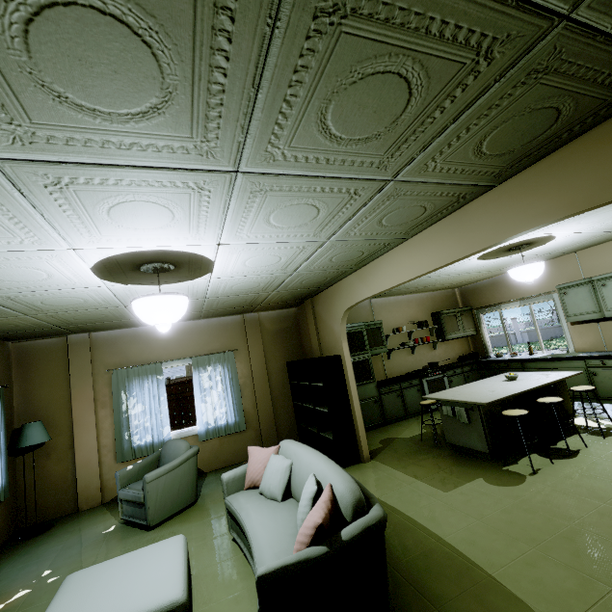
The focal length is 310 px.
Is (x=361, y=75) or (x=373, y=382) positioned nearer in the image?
(x=361, y=75)

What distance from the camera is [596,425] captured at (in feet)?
15.0

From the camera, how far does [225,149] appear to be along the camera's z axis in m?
1.44

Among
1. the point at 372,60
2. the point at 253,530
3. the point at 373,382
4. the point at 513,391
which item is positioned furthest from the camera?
the point at 373,382

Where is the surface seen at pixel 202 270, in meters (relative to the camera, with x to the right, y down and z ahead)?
(-1.04, -0.36, 3.11)

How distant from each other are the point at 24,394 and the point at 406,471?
19.5 feet

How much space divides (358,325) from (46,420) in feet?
18.9

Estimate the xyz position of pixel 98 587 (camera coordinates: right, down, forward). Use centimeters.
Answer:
(-154, 209, 228)

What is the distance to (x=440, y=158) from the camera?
1.85m

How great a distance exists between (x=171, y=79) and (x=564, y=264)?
771 centimetres

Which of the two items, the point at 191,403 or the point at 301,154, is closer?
the point at 301,154

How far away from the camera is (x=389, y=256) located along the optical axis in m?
3.66

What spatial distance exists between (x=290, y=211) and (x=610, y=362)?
641 centimetres

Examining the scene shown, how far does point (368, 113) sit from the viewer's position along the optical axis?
4.51 feet

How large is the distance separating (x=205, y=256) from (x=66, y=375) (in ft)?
13.9

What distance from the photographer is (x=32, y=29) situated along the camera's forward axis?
84cm

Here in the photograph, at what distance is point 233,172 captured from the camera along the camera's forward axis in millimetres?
1618

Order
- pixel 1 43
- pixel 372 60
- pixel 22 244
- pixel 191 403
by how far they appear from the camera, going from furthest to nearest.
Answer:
pixel 191 403
pixel 22 244
pixel 372 60
pixel 1 43

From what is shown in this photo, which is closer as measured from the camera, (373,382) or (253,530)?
(253,530)

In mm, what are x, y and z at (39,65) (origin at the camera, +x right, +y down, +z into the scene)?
(-807, -728, 931)

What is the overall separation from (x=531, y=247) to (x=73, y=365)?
303 inches

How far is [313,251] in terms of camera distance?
314 cm

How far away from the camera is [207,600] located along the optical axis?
248cm
